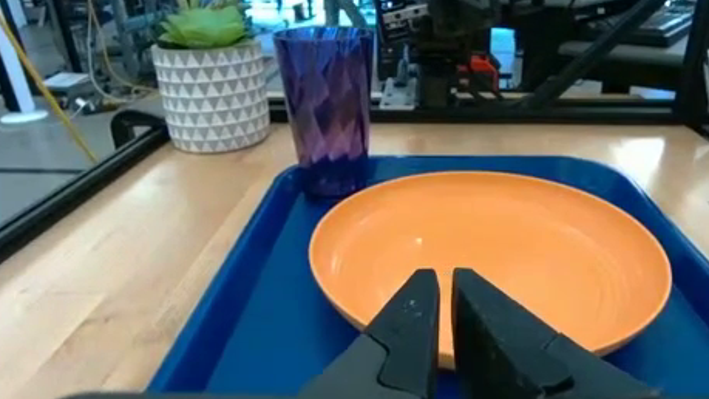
Q: Depth ordering question: point (x=349, y=330) in front of point (x=53, y=139) relative to the camera?
A: Yes
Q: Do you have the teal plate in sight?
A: No
Q: Point to a plate, then give the depth in centimeters.
A: (x=491, y=257), 40 cm
